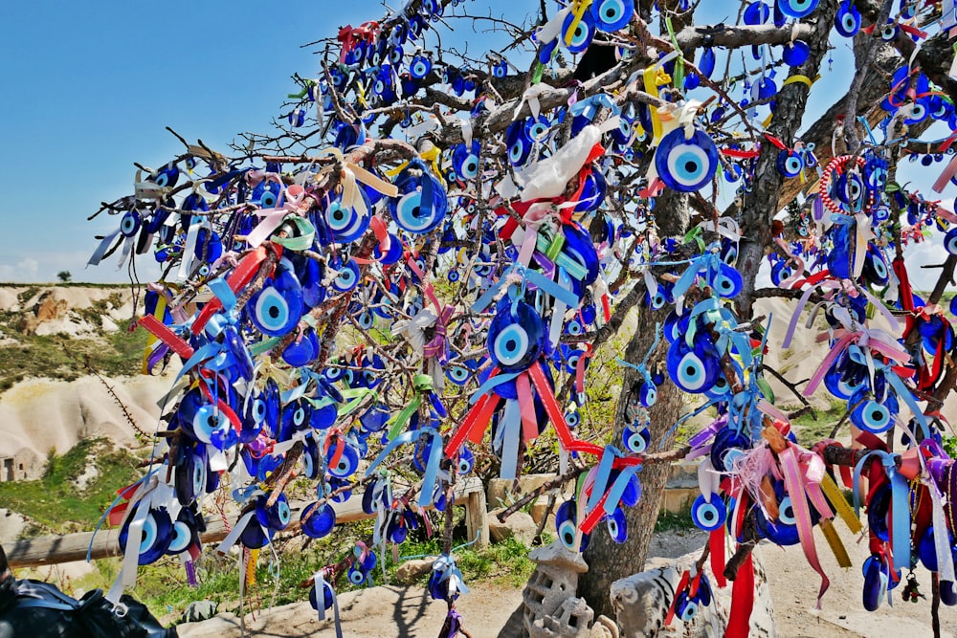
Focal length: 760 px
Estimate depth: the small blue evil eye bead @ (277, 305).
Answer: Roughly 104.3 centimeters from the viewpoint.
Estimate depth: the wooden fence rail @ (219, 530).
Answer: Roughly 315.3 centimeters from the viewpoint.
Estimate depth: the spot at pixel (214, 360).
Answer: Roughly 100.4 centimeters from the viewpoint.
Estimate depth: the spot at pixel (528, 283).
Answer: Roughly 103.7 centimeters from the viewpoint.
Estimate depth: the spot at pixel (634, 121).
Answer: Roughly 174.6 centimeters from the viewpoint.
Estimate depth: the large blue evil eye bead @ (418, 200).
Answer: Roughly 122.7 centimeters from the viewpoint.
